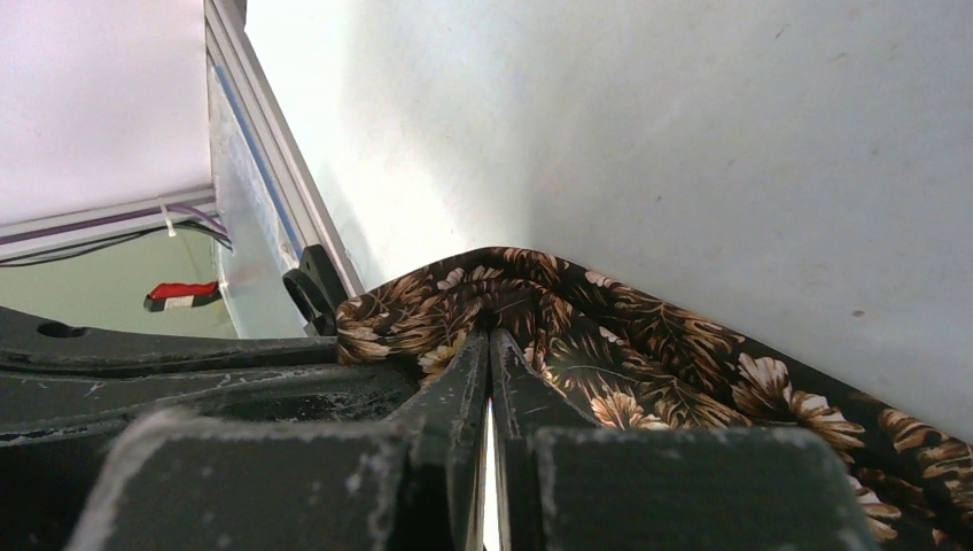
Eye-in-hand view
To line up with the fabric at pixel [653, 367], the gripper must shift right.
